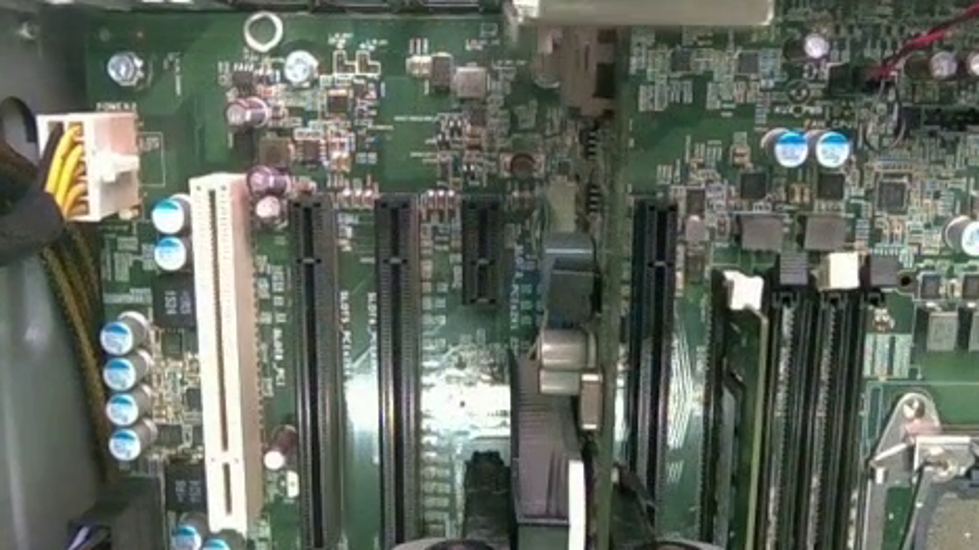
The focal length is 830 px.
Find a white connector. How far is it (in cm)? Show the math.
Position in the image: (109, 136)
Endpoints: (86, 114), (93, 220)
Apparent size = √((93 − 86)² + (220 − 114)²) = 106 px
Actual size ≈ 2.3 cm
Depth = focal length × actual size ÷ apparent size = 830 × 2.3 ÷ 106 = 18.0 cm
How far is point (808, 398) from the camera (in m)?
0.203
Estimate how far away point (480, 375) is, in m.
0.205
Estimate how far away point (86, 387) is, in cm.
20.4
